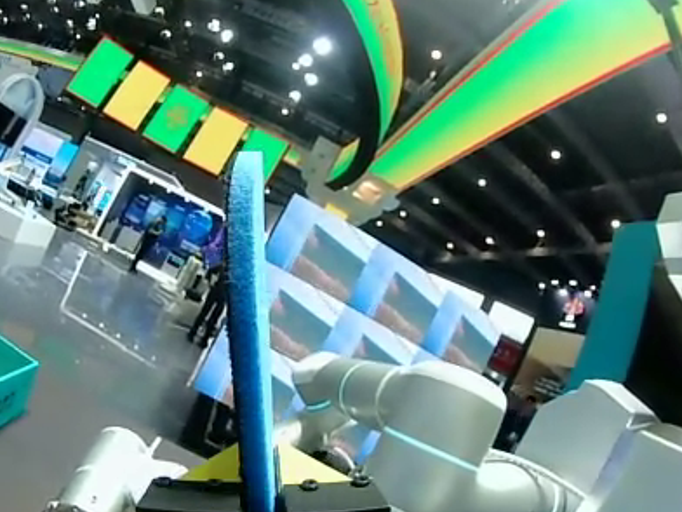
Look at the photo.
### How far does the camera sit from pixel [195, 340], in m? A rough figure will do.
around 5.0 m

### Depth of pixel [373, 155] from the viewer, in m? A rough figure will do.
around 6.8 m

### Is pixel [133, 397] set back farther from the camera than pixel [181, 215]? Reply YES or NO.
NO

